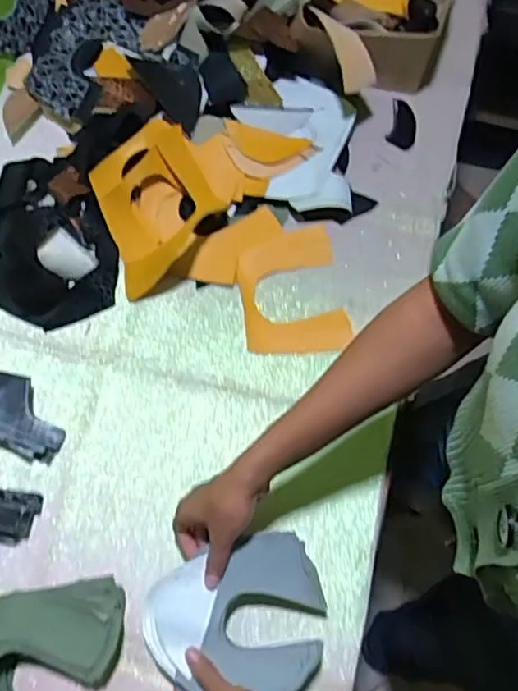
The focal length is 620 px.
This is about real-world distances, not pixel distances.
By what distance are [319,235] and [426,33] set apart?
275 mm

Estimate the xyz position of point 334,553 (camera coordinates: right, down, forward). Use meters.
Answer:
(0.078, 0.214, 0.637)

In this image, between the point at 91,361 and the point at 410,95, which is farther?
the point at 410,95

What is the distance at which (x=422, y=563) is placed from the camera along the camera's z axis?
130.4cm

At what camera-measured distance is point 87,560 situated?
2.065ft

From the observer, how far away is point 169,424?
68.0 centimetres

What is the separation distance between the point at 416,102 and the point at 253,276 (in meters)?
0.344

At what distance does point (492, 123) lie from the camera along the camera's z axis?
1479 mm

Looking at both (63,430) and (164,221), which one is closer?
(63,430)

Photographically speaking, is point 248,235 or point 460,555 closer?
point 460,555

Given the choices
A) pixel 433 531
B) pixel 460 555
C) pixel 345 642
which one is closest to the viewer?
pixel 460 555

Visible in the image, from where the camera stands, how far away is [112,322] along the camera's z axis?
711mm

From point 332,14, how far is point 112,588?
0.701m

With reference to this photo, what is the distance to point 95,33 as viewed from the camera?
0.818 m

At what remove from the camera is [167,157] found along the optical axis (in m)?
0.728

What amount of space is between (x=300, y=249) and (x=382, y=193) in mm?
131

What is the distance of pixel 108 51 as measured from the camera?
812 millimetres

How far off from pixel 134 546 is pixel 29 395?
19.7 cm

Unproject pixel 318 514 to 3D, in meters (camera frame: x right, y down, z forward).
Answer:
(0.062, 0.177, 0.650)

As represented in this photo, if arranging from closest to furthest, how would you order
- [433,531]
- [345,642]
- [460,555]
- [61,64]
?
[460,555], [345,642], [61,64], [433,531]

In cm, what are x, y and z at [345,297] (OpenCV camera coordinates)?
(10.2, -5.7, 73.0)

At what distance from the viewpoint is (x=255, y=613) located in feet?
2.015
